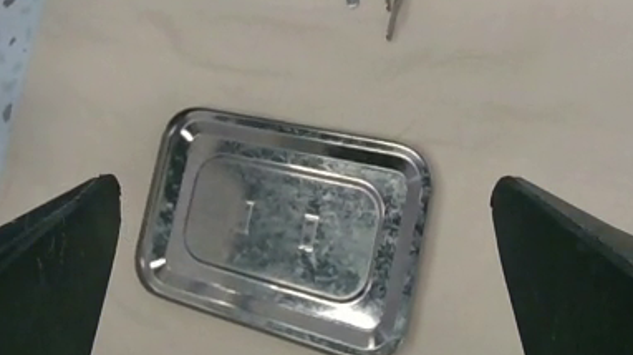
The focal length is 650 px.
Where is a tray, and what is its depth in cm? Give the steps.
Pixel: (406, 238)
Edge pixels: (264, 331), (302, 125)
Apparent size = sqrt((302 - 264)^2 + (331 - 125)^2) = 209 px
True size: about 16.4 cm
Distance from the camera = focal length * true size / apparent size = 650 * 16.4 / 209 = 51.0 cm
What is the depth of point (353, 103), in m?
0.517
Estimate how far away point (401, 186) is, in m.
0.488
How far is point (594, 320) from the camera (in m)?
0.098
